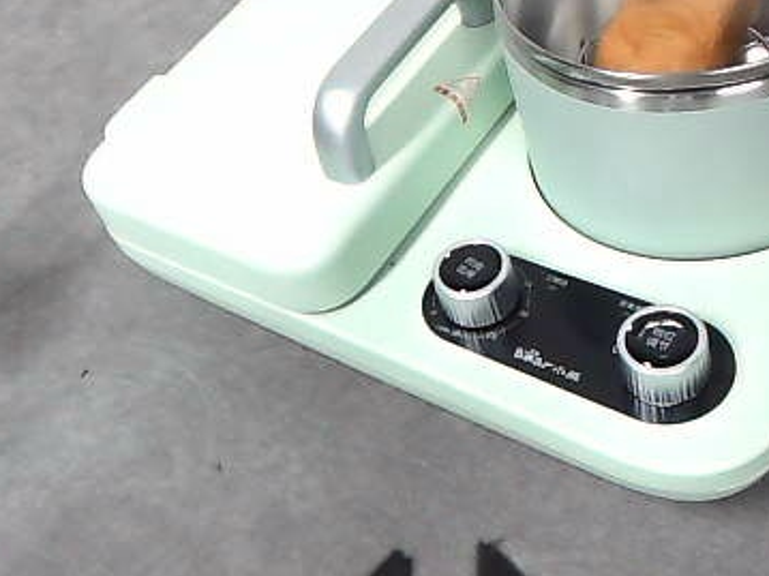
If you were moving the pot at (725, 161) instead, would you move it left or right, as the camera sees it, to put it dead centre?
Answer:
left
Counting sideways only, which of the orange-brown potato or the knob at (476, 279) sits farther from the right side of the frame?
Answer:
the knob
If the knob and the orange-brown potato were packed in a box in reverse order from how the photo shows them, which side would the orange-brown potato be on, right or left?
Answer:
left
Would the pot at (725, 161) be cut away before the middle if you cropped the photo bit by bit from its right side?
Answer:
yes
